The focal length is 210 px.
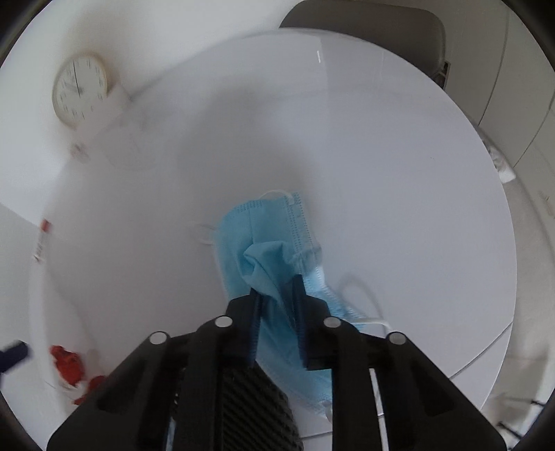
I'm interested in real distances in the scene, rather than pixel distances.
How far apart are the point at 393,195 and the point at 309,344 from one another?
0.136 m

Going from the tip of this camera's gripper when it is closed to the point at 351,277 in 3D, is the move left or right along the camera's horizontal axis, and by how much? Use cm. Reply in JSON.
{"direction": "right", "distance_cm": 5.0}

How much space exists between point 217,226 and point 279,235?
80mm

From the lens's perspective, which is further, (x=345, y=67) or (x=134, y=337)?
(x=345, y=67)

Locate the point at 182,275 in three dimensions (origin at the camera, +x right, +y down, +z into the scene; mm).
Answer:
(-83, 41, 172)

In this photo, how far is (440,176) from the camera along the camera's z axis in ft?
0.481

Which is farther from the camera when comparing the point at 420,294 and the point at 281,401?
the point at 420,294

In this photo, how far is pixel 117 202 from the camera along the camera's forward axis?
242 millimetres

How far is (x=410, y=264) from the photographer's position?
0.131 meters

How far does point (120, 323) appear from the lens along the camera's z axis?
169 mm

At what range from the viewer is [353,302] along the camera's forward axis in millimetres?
132

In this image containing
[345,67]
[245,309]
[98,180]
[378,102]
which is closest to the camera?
[245,309]

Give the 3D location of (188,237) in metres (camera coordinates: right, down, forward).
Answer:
(-0.081, 0.008, 0.185)

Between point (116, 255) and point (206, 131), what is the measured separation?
19.2cm

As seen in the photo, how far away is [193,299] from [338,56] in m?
0.390

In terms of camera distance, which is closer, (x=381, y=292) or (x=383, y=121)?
(x=381, y=292)

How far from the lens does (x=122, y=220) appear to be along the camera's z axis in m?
0.224

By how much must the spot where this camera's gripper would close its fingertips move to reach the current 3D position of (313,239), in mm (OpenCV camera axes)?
(26, -29, 27)

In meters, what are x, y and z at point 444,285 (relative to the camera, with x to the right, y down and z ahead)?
(0.123, 0.042, 0.117)

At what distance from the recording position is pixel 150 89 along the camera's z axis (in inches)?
16.03

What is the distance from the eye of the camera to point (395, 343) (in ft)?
0.201

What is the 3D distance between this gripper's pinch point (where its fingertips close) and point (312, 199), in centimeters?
7.7

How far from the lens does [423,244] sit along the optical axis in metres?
0.133

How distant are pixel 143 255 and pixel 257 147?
16.3 cm

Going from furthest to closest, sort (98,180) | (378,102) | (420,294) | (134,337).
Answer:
(98,180), (378,102), (134,337), (420,294)

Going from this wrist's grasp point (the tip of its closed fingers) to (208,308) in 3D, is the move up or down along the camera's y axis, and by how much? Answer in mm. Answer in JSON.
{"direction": "down", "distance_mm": 26}

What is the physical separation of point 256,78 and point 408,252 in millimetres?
310
